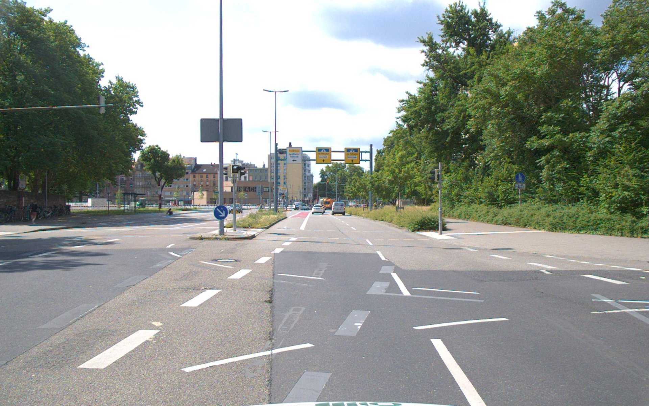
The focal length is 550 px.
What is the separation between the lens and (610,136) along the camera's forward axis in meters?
26.6

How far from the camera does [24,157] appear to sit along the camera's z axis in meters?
39.9

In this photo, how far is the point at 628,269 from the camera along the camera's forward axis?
41.0ft

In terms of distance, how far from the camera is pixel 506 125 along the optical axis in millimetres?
32936

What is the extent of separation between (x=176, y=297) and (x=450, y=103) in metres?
42.9

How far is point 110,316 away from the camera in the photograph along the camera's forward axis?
7.13m

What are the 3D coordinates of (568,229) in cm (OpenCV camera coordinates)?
(1142, 135, 2610)

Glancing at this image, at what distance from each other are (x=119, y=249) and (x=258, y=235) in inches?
301

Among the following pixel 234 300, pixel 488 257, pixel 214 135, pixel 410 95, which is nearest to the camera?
pixel 234 300

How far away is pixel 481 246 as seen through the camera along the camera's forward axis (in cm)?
2037

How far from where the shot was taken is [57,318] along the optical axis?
278 inches

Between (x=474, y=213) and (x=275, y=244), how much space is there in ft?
80.8

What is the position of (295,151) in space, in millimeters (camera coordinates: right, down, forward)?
(-3807, -5125, 60976)

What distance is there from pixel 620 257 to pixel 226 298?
1277 cm

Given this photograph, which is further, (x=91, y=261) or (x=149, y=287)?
(x=91, y=261)

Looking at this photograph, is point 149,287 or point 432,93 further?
point 432,93

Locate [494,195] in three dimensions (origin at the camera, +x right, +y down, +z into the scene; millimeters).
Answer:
(11610, -304, 38476)

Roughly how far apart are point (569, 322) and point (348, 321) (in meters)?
2.83

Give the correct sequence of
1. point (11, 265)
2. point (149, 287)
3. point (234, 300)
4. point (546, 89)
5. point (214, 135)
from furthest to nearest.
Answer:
point (546, 89) > point (214, 135) > point (11, 265) > point (149, 287) > point (234, 300)

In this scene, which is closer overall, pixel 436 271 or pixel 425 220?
pixel 436 271

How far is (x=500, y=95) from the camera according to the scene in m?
33.7

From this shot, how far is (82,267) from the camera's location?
12.7m

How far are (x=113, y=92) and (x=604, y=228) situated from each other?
44737 mm
